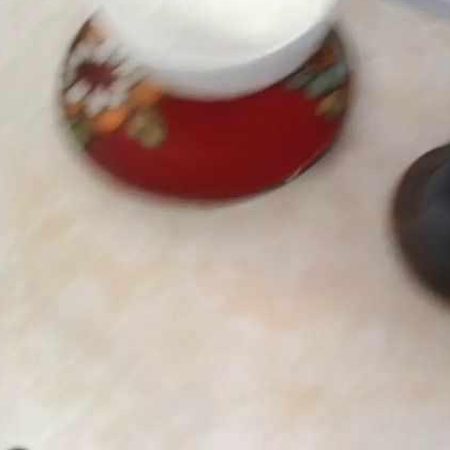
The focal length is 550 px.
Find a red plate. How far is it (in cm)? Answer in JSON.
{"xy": [166, 144], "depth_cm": 27.8}
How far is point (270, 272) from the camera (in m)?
0.26
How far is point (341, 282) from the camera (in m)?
0.26
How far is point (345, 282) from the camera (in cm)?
25.7
